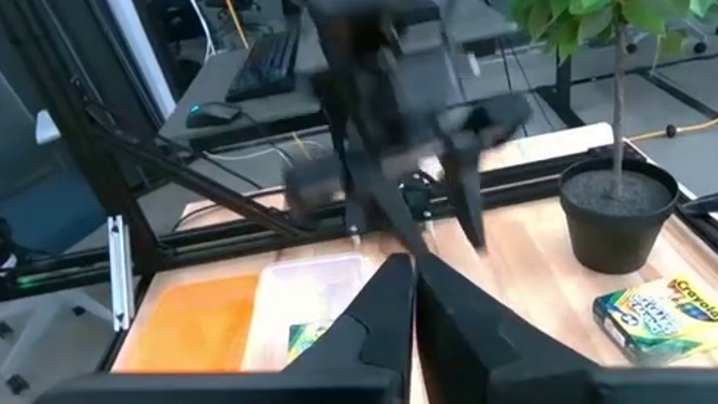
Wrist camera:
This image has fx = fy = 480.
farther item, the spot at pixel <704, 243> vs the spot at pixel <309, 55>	the spot at pixel <309, 55>
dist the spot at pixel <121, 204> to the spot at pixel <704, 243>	75.0 centimeters
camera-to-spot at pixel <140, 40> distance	324.7 centimeters
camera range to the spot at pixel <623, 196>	52.4 centimeters
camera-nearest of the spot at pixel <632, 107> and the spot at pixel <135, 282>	the spot at pixel <135, 282>
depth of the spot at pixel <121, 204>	66.4 centimeters
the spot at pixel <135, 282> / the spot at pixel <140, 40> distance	305.1 centimeters
